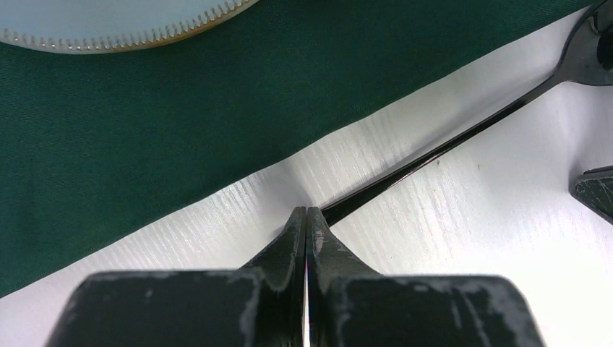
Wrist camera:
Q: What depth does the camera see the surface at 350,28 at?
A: around 124 millimeters
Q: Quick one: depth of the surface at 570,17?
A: around 135 millimeters
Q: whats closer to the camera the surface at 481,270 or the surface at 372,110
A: the surface at 372,110
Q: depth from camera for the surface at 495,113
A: around 144 millimeters
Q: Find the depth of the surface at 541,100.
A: around 143 millimeters
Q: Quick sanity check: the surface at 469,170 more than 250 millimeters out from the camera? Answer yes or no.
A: no
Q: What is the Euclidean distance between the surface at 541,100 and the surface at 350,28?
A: around 96 millimeters
